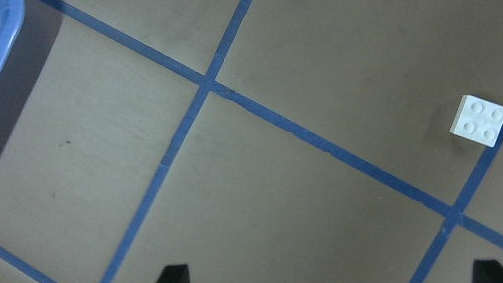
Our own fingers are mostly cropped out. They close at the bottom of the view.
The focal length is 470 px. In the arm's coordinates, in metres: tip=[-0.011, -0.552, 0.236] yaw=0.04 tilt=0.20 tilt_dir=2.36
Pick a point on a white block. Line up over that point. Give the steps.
White block: at (479, 118)
Going straight down, the gripper lands at: (348, 183)
Gap right in the image: about 0.102 m
Gap up in the image: about 0.053 m
Image right, in the arm's axes = (cos(yaw), sin(yaw)) = (cos(0.04), sin(0.04)) = (0.999, 0.040)
Image up, in the arm's axes = (-sin(yaw), cos(yaw)) = (-0.040, 0.999)
Move = gap right * image right + gap up * image up = 0.102 * (0.999, 0.040) + 0.053 * (-0.040, 0.999) = (0.100, 0.057) m
New position = tip + move = (-0.011, -0.552) + (0.100, 0.057) = (0.089, -0.495) m
Length of the move = sqrt(0.100^2 + 0.057^2) = 0.115 m
Lined up already (within 0.02 m)? 0.115 >= 0.02, so no
